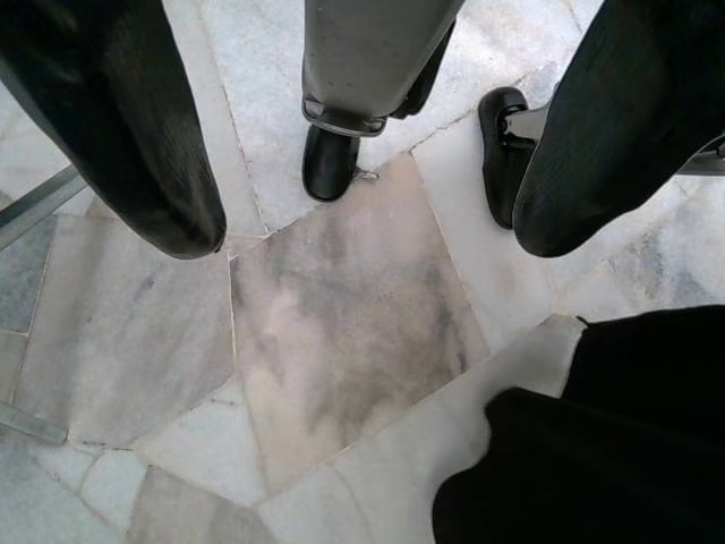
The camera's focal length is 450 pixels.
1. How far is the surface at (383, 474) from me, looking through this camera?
roughly 25.4 inches
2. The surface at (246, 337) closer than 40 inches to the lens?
yes
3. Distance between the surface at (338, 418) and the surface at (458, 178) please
roughly 15.1 inches
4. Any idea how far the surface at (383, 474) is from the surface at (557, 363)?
roughly 11.8 inches
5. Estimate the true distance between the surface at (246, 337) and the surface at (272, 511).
roughly 10.0 inches
